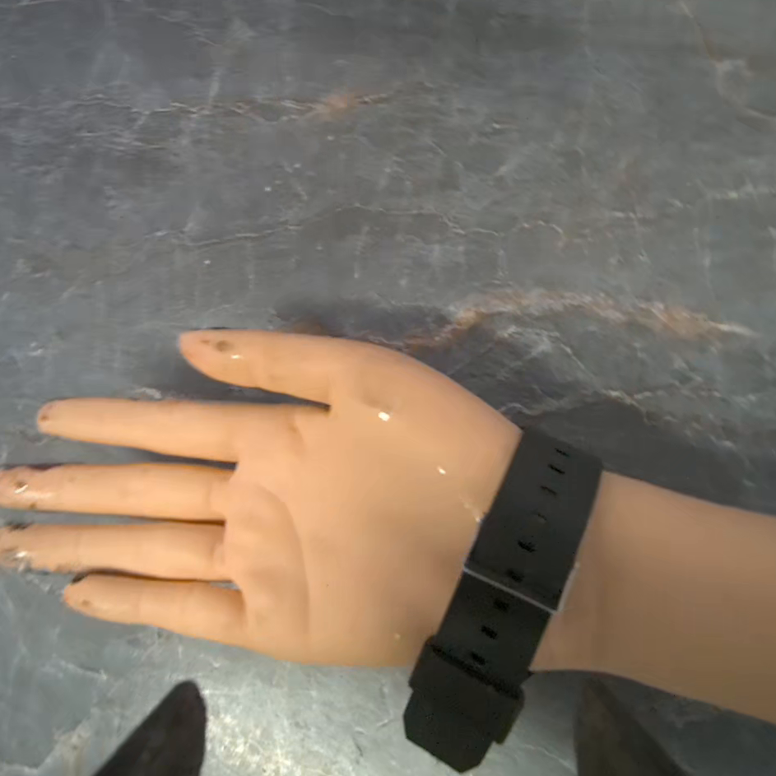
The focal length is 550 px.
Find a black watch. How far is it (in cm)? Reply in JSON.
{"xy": [471, 671], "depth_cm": 12.6}
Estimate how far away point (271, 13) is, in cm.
26.2
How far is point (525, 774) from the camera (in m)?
0.171
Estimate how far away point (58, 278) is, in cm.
24.8
